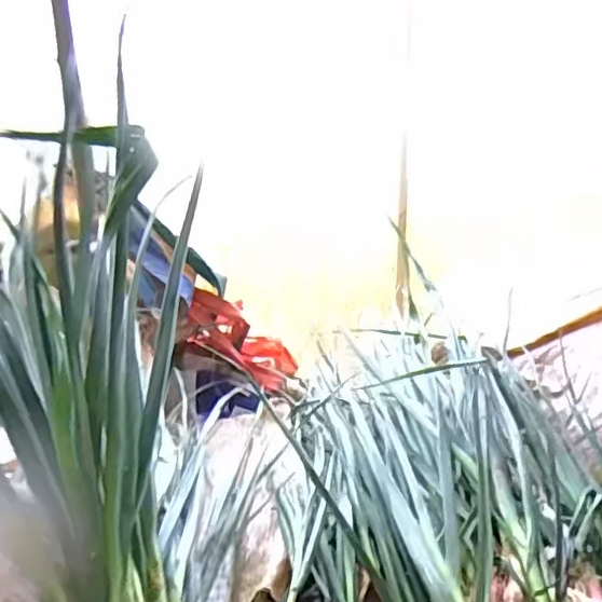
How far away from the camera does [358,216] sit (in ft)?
3.256

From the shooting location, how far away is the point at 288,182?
3.212 ft

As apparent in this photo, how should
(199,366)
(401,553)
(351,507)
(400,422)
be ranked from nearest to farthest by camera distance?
1. (401,553)
2. (351,507)
3. (400,422)
4. (199,366)

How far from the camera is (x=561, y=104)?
1.157 m

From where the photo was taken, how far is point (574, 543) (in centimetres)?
46.4

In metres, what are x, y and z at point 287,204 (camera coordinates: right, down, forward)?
(-0.021, -0.148, 0.984)

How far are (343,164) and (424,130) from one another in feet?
0.503

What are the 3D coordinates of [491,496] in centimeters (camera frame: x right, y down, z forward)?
(15.2, 15.6, 51.2)

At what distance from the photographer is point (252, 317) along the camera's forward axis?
3.287ft

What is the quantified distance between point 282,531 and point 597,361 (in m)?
0.340

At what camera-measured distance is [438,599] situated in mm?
457

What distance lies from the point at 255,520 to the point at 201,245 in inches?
18.91

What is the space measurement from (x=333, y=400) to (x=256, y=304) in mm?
338

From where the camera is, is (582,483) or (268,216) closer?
(582,483)

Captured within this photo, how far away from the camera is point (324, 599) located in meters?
0.492

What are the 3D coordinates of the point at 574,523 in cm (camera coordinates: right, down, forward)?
(20.4, 16.6, 48.0)

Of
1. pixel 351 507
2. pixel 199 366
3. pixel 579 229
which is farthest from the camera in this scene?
pixel 579 229

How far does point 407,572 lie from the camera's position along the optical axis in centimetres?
50.0

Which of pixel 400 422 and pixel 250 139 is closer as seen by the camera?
pixel 400 422

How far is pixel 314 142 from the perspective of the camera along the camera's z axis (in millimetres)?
975

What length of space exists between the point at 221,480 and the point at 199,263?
358 millimetres

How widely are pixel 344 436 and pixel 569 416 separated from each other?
215 millimetres

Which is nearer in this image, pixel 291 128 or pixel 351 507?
pixel 351 507
